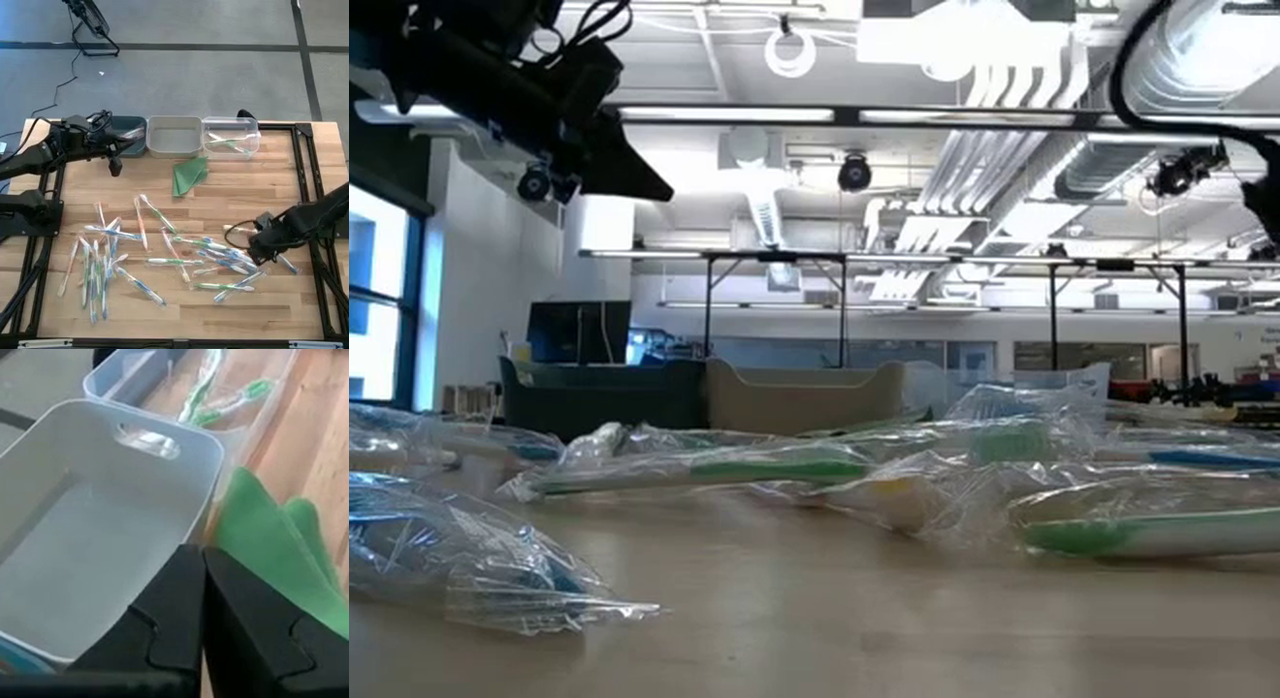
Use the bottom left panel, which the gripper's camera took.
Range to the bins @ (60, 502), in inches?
Around 16.4 in.
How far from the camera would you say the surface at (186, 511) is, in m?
The surface at (186, 511) sits about 0.403 m away.
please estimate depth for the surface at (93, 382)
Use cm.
Approximately 41.9 cm.
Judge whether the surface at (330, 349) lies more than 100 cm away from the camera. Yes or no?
No
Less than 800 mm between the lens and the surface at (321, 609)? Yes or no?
Yes
